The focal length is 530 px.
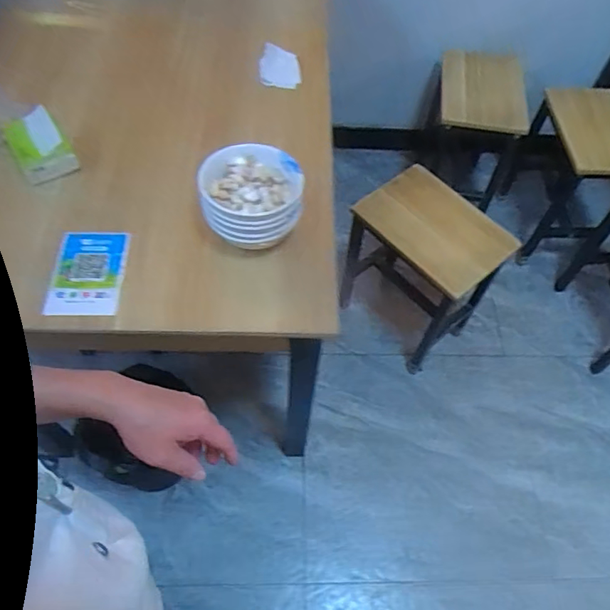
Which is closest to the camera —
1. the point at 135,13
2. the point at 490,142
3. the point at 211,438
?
the point at 211,438

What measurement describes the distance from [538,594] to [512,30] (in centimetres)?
159.7

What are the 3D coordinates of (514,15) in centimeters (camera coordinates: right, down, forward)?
(63.8, -88.0, 160.9)

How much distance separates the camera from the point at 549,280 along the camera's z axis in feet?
5.369

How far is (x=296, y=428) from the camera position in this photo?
55.74 inches

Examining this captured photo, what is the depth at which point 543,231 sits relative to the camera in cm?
156.1

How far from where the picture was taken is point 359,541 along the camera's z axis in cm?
126.4

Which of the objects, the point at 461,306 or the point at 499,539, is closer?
the point at 499,539

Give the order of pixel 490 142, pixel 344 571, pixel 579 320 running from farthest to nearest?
pixel 490 142 > pixel 579 320 > pixel 344 571

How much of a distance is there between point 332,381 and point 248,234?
79.3 cm

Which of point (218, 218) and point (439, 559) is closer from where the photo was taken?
point (218, 218)

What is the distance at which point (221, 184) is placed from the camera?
77.2 centimetres

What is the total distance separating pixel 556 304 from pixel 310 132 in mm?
997

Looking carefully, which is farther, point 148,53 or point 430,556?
point 148,53

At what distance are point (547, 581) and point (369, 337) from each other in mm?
746

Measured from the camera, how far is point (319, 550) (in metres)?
1.254

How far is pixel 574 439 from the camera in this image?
141.6 cm

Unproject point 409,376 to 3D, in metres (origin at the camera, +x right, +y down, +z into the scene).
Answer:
(0.297, 0.202, 1.479)

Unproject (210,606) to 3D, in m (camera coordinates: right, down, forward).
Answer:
(-0.213, 0.681, 1.181)

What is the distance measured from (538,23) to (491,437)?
1.259 meters

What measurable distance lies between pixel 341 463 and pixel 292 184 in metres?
0.837

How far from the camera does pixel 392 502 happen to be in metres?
1.302

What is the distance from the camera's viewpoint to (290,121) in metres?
1.068
